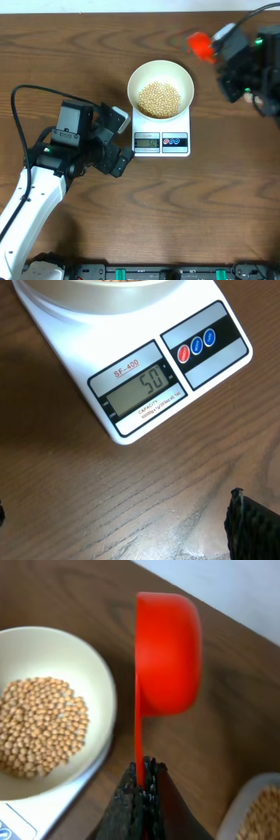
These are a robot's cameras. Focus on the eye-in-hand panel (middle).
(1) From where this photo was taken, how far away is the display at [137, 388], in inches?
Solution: about 8.1 inches
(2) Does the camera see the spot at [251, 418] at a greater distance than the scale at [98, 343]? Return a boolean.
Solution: true
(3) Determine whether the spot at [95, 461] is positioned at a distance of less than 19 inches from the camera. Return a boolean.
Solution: true
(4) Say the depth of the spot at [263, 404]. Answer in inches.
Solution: about 10.0 inches
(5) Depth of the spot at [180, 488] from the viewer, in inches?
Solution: about 8.8 inches
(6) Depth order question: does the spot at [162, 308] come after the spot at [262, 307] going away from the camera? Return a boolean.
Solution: false
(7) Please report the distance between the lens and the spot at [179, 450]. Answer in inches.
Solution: about 8.9 inches
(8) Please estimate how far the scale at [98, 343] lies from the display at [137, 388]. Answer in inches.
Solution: about 1.9 inches
